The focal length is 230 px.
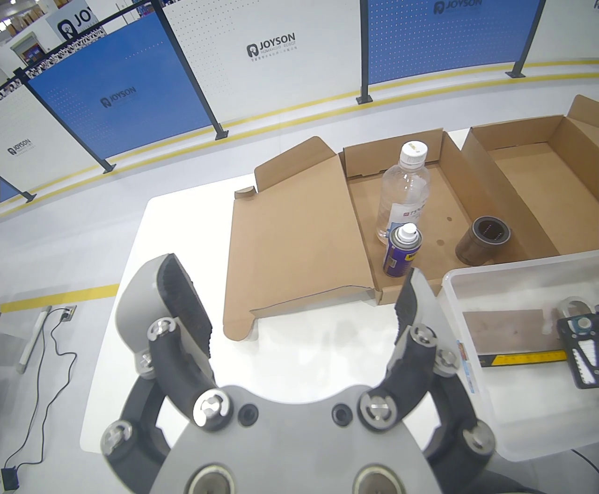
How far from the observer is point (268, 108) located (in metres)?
2.21

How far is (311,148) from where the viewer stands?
1.537ft

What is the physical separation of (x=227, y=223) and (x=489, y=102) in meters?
2.48

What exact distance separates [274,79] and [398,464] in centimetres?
255.3

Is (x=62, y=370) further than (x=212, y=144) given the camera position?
No

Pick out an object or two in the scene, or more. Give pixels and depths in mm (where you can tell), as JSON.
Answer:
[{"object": "caliper", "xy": [580, 351]}, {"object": "bin", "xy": [467, 299], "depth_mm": 337}]

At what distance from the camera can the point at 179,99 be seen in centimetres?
205.4

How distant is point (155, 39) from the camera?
64.53 inches

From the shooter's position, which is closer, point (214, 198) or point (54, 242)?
point (214, 198)

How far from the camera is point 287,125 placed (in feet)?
7.04

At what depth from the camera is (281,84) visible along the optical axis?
201.5cm

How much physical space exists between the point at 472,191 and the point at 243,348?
487 millimetres

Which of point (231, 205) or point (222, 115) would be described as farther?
point (222, 115)

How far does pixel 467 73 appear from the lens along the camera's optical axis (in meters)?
1.96

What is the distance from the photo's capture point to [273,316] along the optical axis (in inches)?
15.55

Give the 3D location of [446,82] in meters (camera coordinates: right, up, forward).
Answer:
(1.404, 1.629, 1.954)

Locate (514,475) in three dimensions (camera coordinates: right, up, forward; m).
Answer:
(0.254, -0.254, 0.214)

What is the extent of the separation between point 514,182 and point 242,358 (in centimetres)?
61.4
